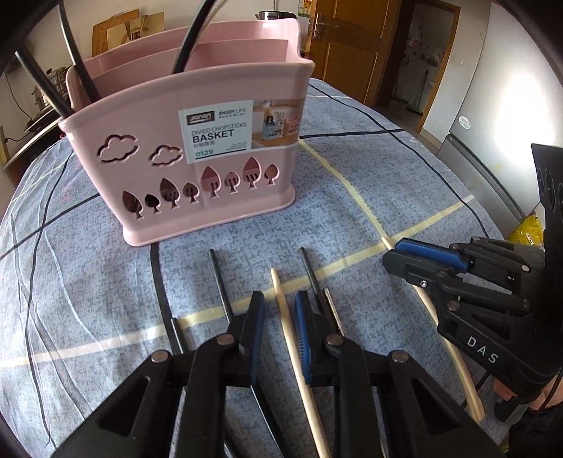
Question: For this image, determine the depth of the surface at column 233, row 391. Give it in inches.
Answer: ~4 in.

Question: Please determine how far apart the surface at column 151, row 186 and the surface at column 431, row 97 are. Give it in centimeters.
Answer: ~301 cm.

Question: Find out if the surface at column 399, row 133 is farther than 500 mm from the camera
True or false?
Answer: False.

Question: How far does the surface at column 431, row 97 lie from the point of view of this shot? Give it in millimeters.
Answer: ~1663 mm.

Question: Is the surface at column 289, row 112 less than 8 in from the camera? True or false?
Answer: True.

